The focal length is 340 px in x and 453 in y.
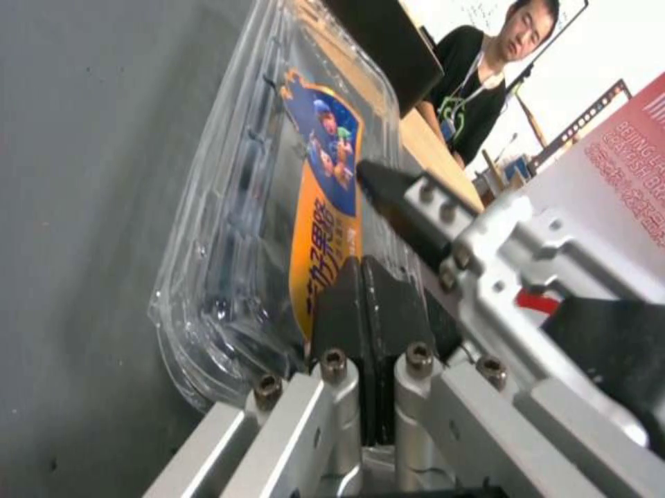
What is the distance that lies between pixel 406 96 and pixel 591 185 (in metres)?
0.25

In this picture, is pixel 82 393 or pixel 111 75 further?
pixel 111 75

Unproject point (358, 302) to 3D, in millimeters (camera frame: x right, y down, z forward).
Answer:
(10, 13, 121)

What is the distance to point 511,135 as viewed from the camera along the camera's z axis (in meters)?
2.74

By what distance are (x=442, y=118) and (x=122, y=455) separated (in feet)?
6.28

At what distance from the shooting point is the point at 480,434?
0.242 ft

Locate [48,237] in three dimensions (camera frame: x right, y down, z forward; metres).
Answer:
(-0.072, -0.003, 0.086)

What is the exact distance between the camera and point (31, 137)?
0.308ft

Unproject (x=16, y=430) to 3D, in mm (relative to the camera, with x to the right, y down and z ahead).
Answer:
(-61, 26, 66)

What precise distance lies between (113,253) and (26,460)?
0.142 ft

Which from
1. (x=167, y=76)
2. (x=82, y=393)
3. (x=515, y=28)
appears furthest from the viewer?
(x=515, y=28)

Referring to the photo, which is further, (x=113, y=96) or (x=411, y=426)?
(x=113, y=96)

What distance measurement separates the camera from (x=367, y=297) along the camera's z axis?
0.12 m

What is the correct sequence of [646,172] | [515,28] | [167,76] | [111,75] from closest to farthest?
[111,75]
[167,76]
[646,172]
[515,28]

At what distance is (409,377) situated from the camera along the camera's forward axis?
0.09 meters

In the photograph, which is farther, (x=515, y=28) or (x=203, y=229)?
(x=515, y=28)

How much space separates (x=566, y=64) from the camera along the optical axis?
8.084 feet

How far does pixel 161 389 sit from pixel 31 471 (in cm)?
2.8

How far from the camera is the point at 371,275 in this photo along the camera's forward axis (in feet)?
0.44

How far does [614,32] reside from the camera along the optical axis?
2335 mm

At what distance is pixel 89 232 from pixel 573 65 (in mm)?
3177

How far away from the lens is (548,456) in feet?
0.22

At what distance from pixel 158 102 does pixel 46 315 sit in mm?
83
